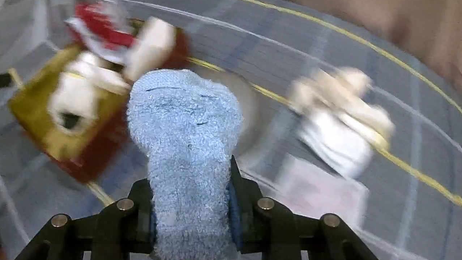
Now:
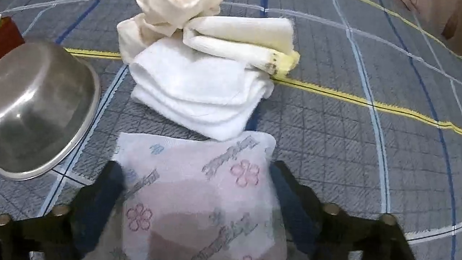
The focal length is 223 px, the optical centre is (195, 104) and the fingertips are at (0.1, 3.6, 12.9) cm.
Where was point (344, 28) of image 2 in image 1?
[416, 114]
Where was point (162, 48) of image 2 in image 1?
[326, 116]
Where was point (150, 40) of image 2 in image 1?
[315, 104]
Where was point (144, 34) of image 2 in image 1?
[315, 100]
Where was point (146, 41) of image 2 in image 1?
[313, 104]
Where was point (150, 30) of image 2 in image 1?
[321, 101]
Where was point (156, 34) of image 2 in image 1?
[321, 103]
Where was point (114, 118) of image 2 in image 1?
[284, 145]
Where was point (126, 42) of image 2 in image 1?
[304, 102]
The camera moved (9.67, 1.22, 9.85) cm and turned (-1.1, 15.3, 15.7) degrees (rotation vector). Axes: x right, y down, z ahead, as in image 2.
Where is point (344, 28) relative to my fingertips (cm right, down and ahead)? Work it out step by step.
Same point in image 1: (416, 114)
Lens distortion: too large to triangulate
Depth ≈ 20.1 cm
Right of the camera ≈ 16.9 cm
Down from the camera ≈ -8.7 cm
From the fingertips = (right, down, depth) − fingertips = (16.9, -8.7, 20.1) − (0.1, 3.6, 12.9) = (16.8, -12.3, 7.2) cm
Would closing now pinch that exact spot? no
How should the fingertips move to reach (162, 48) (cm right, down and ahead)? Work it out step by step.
Same point in image 1: (326, 116)
Lens distortion: too large to triangulate
Depth ≈ 13.5 cm
Right of the camera ≈ -2.1 cm
Down from the camera ≈ -3.5 cm
From the fingertips = (right, down, depth) − fingertips = (-2.1, -3.5, 13.5) − (0.1, 3.6, 12.9) = (-2.2, -7.1, 0.6) cm
Would closing now pinch that exact spot? no
